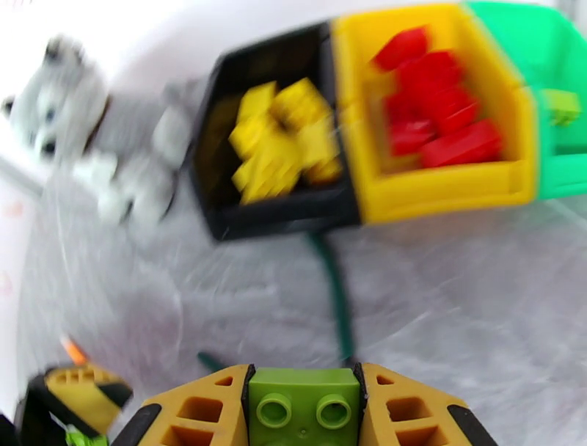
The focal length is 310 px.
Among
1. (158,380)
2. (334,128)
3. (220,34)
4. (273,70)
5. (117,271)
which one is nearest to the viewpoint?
(334,128)

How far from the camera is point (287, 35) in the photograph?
0.789ft

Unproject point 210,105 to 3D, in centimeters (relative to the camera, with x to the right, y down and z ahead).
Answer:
(-7.5, -9.9, 23.7)

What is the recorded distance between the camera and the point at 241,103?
11.19 inches

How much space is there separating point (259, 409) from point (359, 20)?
27.8cm

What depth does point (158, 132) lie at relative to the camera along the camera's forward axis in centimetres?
29.7

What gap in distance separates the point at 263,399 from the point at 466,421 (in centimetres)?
5.2

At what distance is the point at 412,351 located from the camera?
18.1 cm

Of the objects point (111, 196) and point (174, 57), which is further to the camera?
point (174, 57)

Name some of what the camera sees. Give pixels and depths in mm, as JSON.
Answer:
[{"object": "green brick", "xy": [304, 396], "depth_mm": 69}]

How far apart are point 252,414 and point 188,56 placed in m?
0.45

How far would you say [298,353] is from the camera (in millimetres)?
208

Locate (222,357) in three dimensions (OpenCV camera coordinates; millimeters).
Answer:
(-63, 106, 227)

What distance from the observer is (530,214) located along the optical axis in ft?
0.59

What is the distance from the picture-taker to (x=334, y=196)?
19.9 centimetres

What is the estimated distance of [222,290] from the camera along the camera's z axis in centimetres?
25.1

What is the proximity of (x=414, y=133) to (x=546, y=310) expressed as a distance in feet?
0.54

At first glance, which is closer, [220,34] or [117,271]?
[117,271]
